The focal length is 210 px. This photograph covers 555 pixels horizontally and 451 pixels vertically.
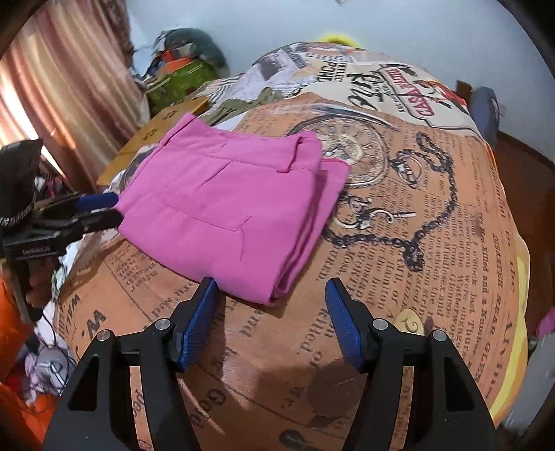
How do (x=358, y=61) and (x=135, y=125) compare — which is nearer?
(x=358, y=61)

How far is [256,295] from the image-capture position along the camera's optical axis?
111mm

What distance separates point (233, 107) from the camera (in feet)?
1.63

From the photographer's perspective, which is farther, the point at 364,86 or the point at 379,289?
the point at 364,86

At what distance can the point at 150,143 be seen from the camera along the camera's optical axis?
2.103 feet

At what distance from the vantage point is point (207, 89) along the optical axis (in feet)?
3.00

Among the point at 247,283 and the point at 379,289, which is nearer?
the point at 247,283

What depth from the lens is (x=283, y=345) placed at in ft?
0.32

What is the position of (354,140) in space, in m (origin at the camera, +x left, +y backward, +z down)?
(-0.109, -0.248, -0.117)

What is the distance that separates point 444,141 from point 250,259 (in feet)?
1.04

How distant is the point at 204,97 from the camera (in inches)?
33.47

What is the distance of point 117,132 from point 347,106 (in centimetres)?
176.1

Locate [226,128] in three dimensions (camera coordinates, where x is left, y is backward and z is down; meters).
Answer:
(0.069, -0.301, -0.158)

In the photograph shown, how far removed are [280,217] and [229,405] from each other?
11.3 centimetres

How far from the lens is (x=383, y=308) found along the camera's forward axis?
127mm

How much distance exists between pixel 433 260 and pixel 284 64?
674 mm

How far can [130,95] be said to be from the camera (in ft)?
3.99

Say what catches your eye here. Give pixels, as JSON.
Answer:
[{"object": "curtain", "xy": [62, 103]}]
